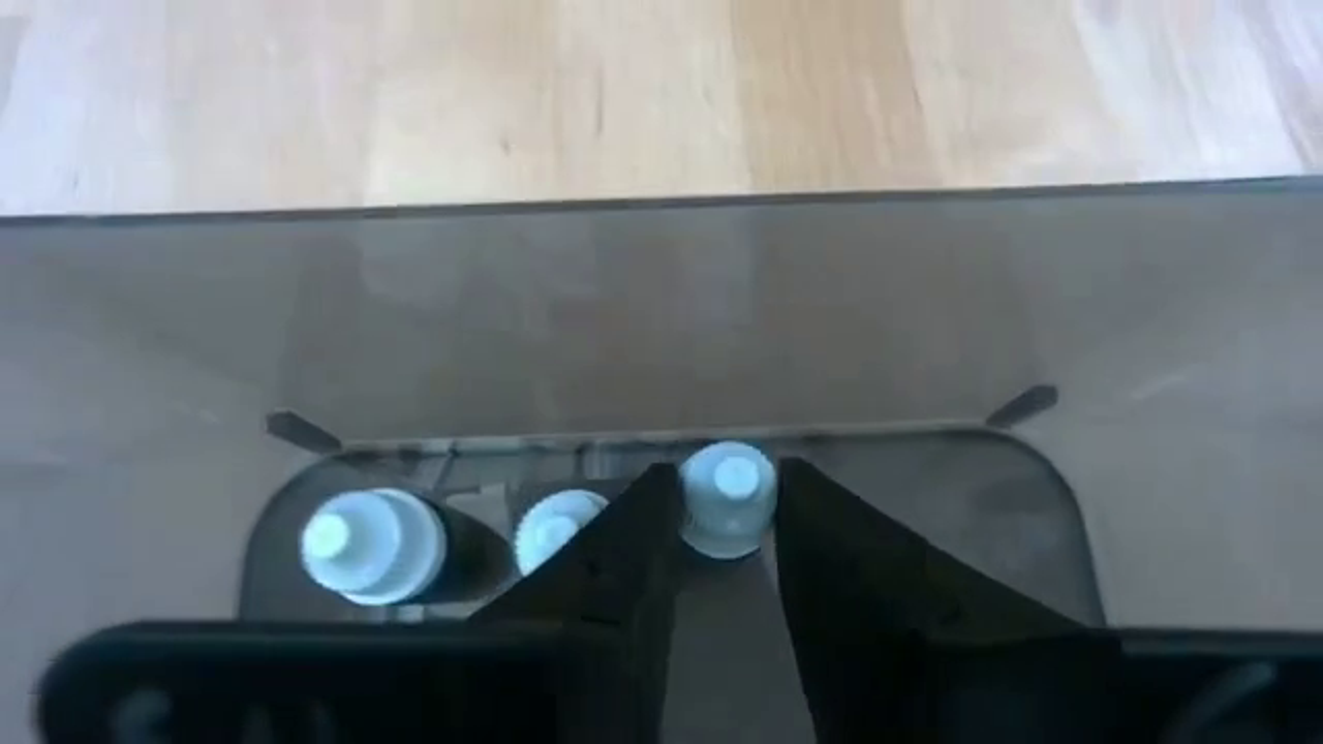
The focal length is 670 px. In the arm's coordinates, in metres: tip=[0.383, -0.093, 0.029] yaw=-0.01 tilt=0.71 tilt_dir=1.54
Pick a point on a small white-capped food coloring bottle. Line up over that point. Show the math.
Small white-capped food coloring bottle: at (722, 492)
Going straight down, the gripper lands at: (729, 495)
Error right in the picture ≈ -0.003 m
Error up in the picture ≈ -0.002 m
Picture right, in the arm's axes = (cos(yaw), sin(yaw)) = (cos(-0.01), sin(-0.01)) = (1.000, -0.010)
Picture up, in the arm's axes = (-sin(yaw), cos(yaw)) = (0.010, 1.000)
Move = error right * picture right + error up * picture up = -0.003 * (1.000, -0.010) + (-0.002) * (0.010, 1.000) = (-0.003, -0.002) m
Goal = tip + move = (0.383, -0.093) + (-0.003, -0.002) = (0.380, -0.095) m
Length of the move = sqrt((-0.003)^2 + (-0.002)^2) = 0.004 m
Already lined up (within 0.02 m)? 0.004 < 0.02, so yes
